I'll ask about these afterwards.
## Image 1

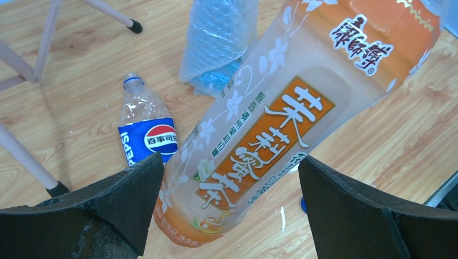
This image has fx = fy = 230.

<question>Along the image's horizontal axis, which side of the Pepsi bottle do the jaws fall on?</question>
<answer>right</answer>
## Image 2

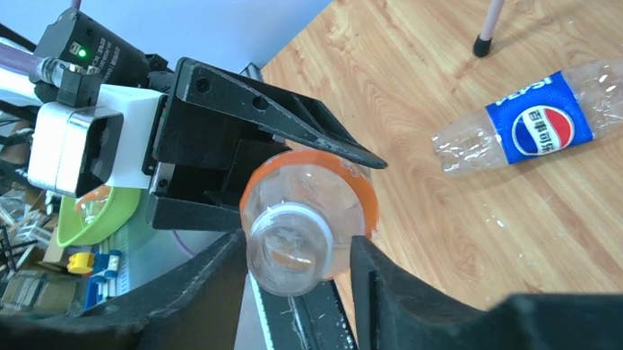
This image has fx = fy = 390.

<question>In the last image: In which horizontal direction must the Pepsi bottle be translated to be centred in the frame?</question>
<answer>left</answer>
